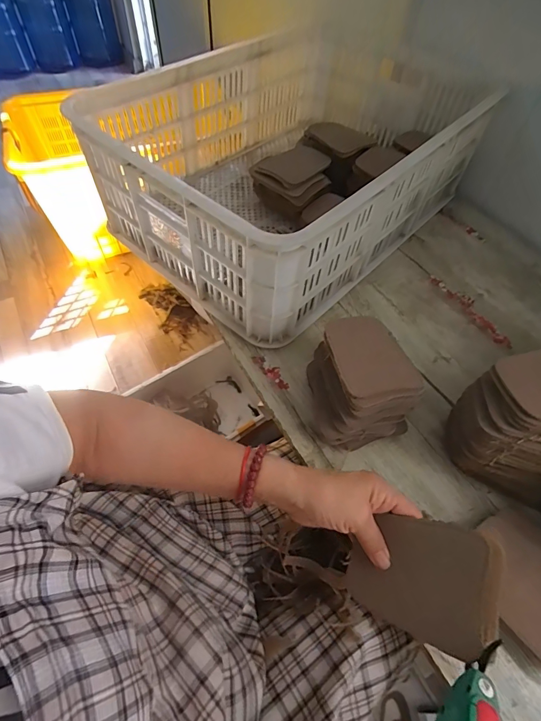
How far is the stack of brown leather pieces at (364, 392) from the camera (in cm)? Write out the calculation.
Edges: (357, 316), (356, 450)
Real size ≈ 16.4 cm
Apparent size = sqrt((357 - 356)^2 + (450 - 316)^2) = 134 px
Focal length ≈ 380 px
Distance = focal length * real size / apparent size = 380 * 16.4 / 134 = 46.5 cm
